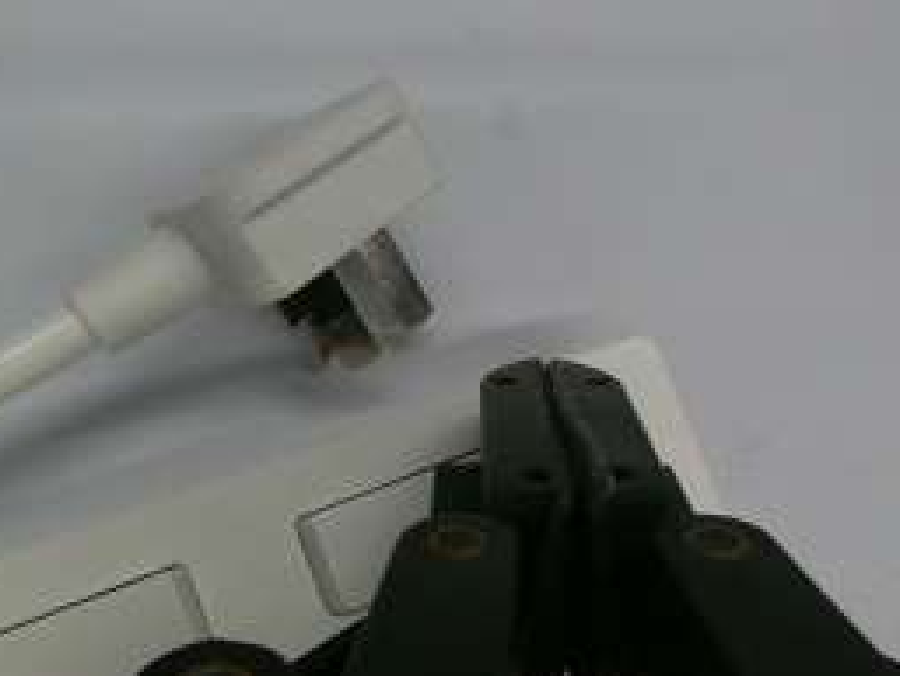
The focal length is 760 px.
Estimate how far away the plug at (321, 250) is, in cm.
10.5
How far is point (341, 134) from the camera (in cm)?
10.0
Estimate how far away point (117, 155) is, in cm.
12.5
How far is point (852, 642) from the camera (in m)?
0.061
